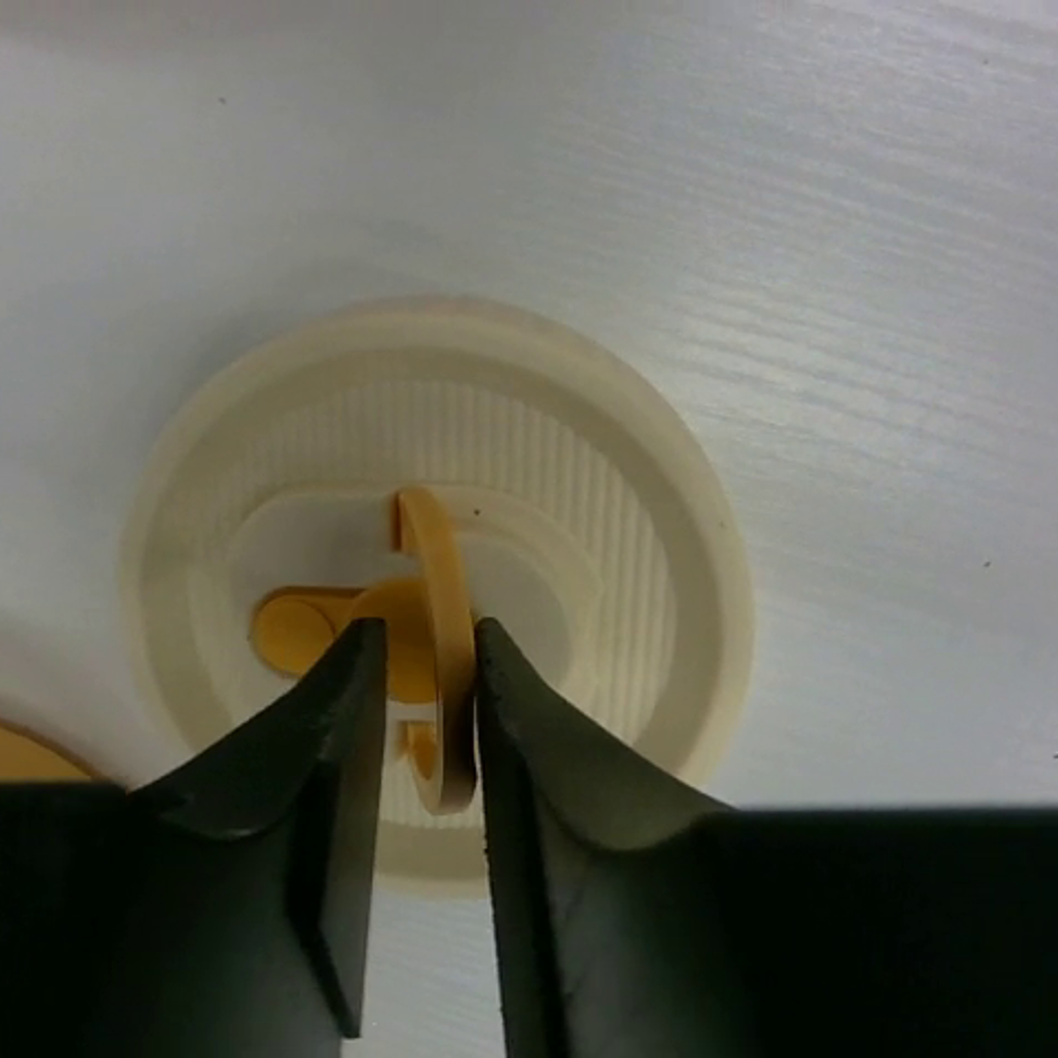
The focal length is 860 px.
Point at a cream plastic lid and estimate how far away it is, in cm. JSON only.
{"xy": [587, 505], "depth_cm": 14.9}
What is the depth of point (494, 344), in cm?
14.6
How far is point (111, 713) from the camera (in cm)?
19.1
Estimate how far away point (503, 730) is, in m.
0.10
